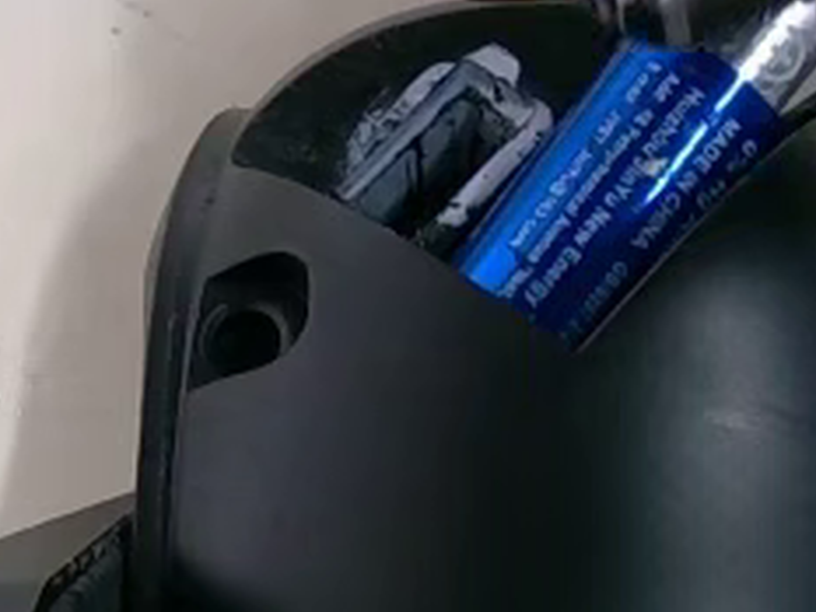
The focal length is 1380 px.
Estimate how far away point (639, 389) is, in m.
0.086
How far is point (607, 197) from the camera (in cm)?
8.8
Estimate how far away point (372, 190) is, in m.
0.094
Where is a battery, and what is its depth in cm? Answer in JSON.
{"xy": [677, 124], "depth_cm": 8.7}
